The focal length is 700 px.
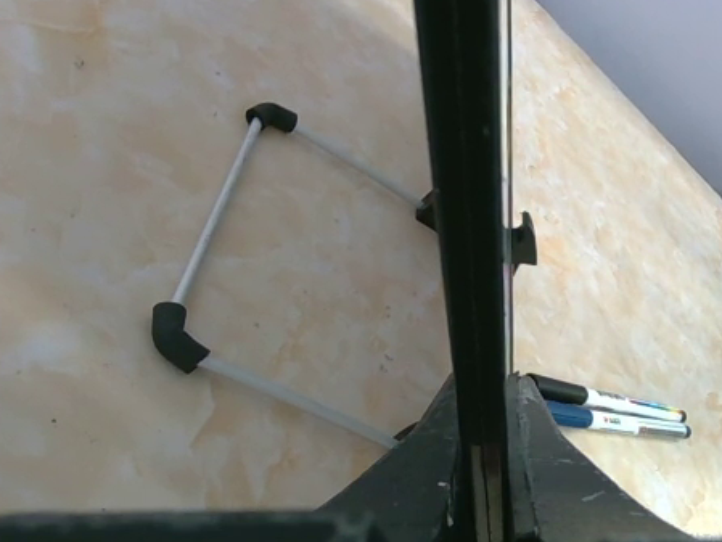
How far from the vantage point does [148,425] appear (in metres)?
0.23

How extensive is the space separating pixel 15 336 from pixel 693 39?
0.76 metres

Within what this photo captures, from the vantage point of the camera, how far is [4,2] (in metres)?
0.30

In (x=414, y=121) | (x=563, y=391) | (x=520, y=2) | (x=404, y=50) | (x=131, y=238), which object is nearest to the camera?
(x=131, y=238)

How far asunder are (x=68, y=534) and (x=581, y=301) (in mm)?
426

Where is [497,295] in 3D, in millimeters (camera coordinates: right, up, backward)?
(15, -3, -77)

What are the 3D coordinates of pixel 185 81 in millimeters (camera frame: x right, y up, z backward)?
(-76, 84, -334)

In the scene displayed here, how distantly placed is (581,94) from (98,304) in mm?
537

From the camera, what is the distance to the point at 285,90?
0.37 m

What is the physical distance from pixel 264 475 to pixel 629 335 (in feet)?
0.96

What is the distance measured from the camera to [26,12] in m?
0.30

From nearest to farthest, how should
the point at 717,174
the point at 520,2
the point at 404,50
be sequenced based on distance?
the point at 404,50
the point at 520,2
the point at 717,174

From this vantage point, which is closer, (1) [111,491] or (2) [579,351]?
(1) [111,491]

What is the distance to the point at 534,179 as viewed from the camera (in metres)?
0.49

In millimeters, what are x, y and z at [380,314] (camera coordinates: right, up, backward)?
(10, -20, -317)

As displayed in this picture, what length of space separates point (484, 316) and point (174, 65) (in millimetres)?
293

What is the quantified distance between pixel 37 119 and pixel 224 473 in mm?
146

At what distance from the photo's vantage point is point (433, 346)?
1.069 ft

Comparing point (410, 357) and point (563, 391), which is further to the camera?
point (563, 391)

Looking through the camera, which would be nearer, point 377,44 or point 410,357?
point 410,357

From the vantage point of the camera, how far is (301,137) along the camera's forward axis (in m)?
0.36

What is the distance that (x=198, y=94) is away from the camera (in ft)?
1.10

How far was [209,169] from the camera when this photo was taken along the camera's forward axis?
31.0 centimetres
